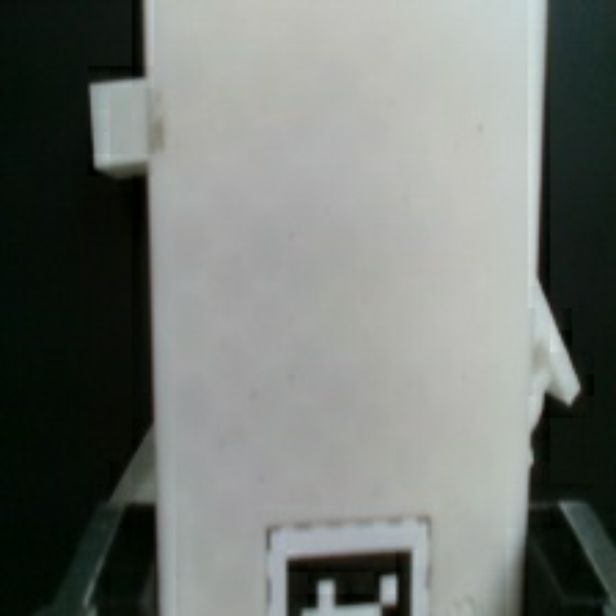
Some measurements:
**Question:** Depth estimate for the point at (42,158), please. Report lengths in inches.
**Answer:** 8.6 inches

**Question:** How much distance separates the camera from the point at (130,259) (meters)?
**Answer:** 0.224 meters

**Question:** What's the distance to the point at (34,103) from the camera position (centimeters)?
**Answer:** 21.6 centimeters

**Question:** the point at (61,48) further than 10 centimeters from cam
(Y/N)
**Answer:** Y

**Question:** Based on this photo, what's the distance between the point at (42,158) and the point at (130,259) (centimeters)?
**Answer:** 5.0 centimeters

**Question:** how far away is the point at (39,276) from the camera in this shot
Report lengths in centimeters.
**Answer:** 22.0 centimeters

